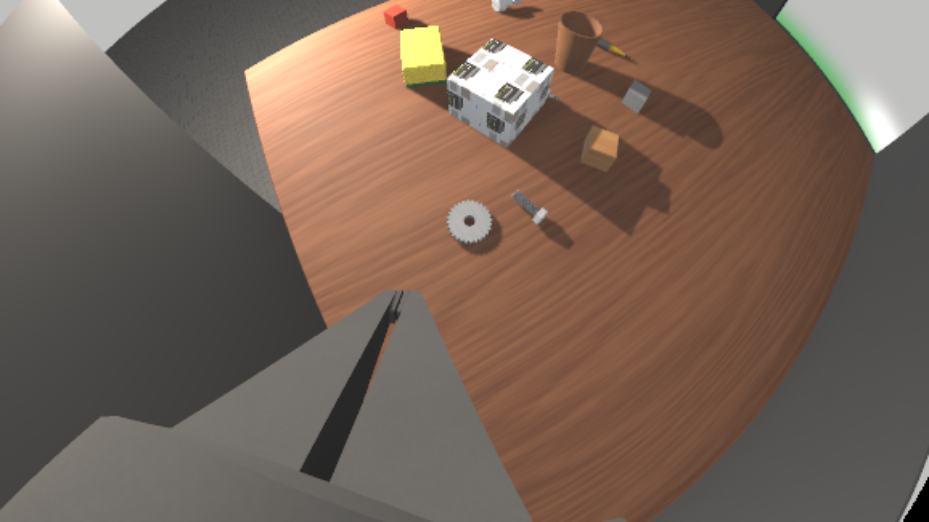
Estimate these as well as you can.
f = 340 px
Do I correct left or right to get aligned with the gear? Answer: right
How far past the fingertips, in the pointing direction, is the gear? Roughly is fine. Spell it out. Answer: twenty-six centimetres
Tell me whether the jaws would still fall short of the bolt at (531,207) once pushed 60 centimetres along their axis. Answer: no
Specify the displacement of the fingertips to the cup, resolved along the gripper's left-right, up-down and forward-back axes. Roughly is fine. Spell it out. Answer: right eighteen centimetres, up twenty-two centimetres and forward thirty-three centimetres
